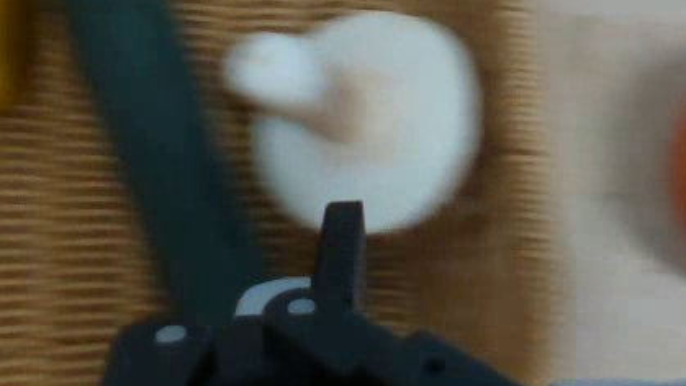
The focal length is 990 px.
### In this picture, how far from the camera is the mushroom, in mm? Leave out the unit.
312

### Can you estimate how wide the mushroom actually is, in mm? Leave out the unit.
80

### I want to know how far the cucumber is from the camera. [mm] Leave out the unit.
318

